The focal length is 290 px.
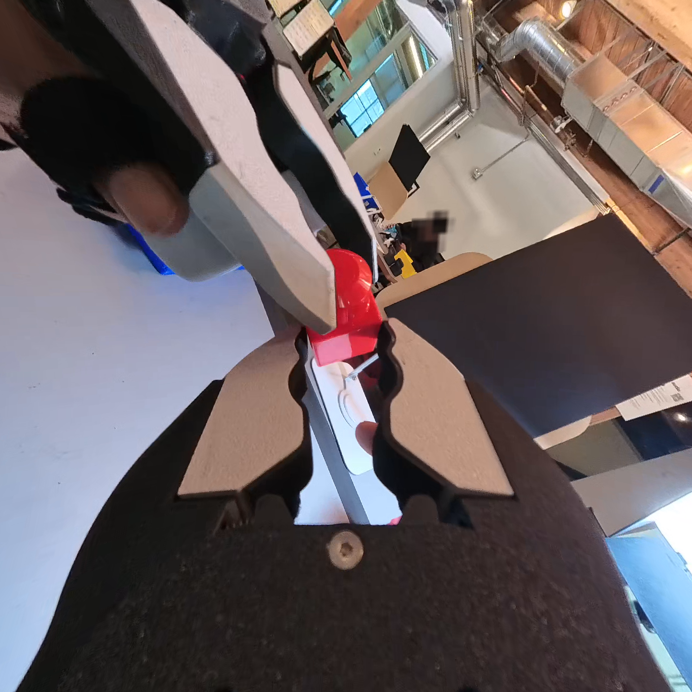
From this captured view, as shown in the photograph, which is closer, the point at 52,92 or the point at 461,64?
the point at 52,92

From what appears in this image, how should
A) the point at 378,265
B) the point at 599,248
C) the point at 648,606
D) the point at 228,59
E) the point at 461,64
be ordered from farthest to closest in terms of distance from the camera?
1. the point at 461,64
2. the point at 378,265
3. the point at 599,248
4. the point at 648,606
5. the point at 228,59

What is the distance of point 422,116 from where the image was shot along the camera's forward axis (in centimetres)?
464.8

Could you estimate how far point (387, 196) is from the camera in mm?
2055

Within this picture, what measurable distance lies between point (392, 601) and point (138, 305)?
0.376m

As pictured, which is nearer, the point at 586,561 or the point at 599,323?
the point at 586,561

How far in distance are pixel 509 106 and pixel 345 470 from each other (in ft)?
19.270

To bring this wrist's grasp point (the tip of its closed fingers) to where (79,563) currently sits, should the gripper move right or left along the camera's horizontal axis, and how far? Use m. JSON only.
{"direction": "left", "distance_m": 0.047}

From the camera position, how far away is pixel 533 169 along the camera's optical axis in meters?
4.113

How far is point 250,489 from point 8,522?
23.3 cm

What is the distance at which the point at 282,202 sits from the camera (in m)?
0.083

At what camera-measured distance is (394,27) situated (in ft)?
15.308

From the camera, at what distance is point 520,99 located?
11.954 feet

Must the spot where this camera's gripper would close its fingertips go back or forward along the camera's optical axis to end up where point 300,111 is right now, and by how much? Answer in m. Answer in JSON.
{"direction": "back", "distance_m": 0.030}

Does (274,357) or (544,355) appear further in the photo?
(544,355)

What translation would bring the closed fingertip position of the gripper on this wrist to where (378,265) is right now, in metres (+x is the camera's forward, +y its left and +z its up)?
(1.643, -0.204, 0.489)

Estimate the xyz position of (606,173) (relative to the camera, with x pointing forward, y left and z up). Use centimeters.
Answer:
(371.9, -333.1, 220.5)

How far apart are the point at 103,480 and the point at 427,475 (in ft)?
0.886

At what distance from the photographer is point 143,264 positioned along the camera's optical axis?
13.98 inches

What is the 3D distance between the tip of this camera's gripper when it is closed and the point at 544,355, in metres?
0.446

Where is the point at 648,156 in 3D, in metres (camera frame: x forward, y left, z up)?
(2.249, -2.347, 1.467)

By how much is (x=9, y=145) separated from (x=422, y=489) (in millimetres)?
204

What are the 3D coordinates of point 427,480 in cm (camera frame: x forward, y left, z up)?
(6.5, -1.8, -3.0)

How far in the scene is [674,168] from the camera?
2.179 meters

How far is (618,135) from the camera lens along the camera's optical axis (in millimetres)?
2395

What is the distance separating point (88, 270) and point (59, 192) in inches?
7.45

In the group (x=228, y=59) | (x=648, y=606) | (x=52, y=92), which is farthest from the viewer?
(x=648, y=606)
